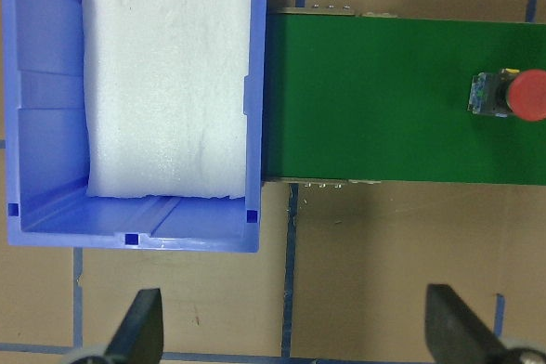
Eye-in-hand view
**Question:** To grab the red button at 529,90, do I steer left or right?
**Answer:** Right

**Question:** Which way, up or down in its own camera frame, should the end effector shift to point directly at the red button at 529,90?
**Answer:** Up

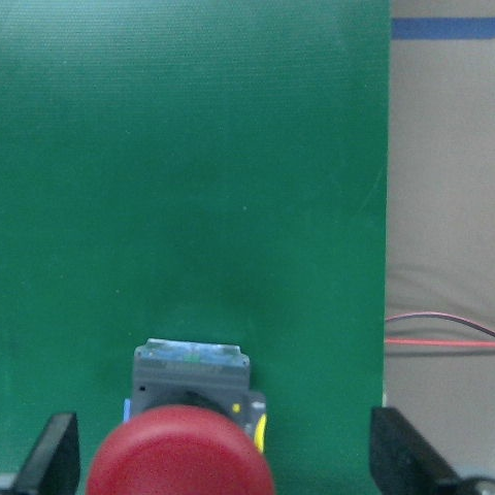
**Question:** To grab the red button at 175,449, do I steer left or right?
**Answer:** Left

